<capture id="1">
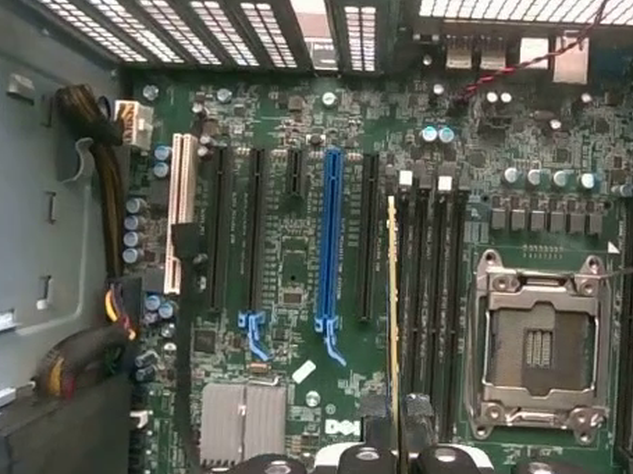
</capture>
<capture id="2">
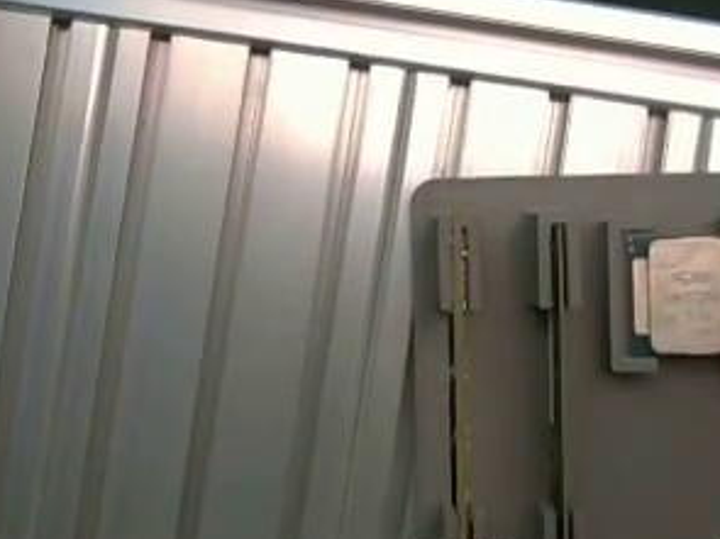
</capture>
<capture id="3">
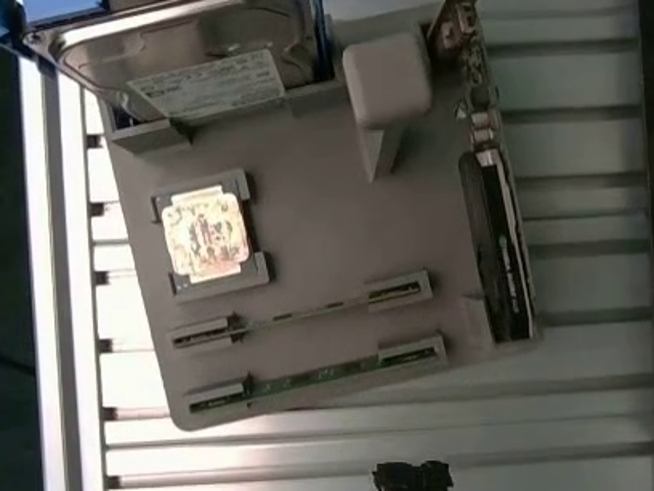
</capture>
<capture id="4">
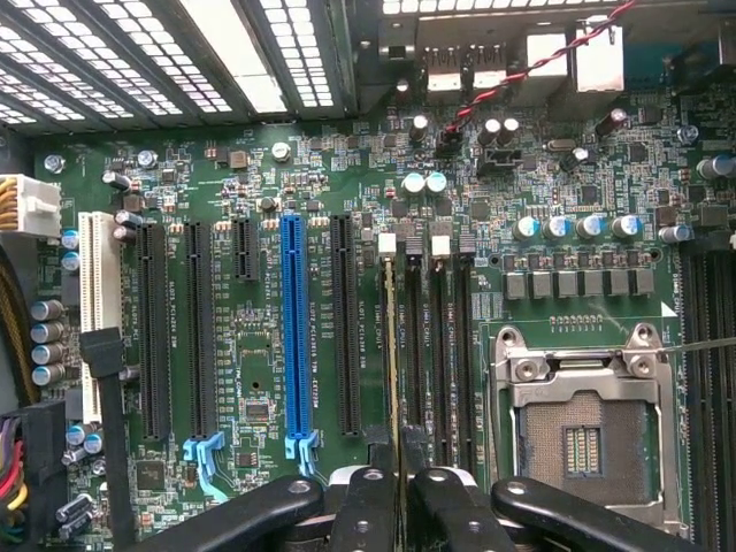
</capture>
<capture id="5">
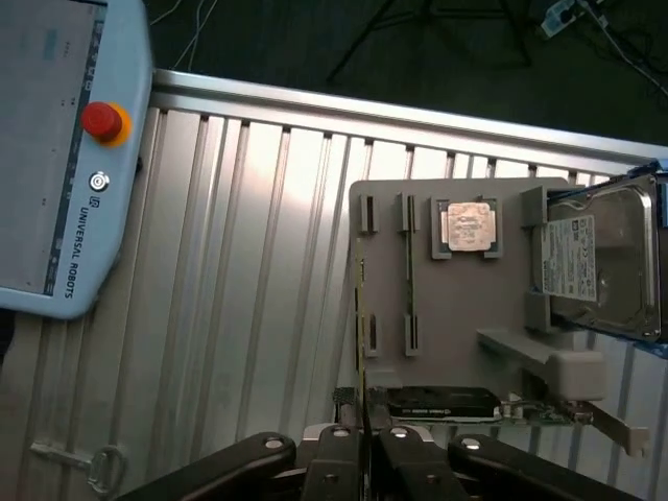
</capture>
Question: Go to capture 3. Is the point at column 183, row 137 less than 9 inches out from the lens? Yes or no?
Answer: No.

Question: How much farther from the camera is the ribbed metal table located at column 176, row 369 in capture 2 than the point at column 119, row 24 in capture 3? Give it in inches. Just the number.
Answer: 6.2

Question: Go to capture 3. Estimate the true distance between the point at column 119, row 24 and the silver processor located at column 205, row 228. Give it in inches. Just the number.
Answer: 5.7

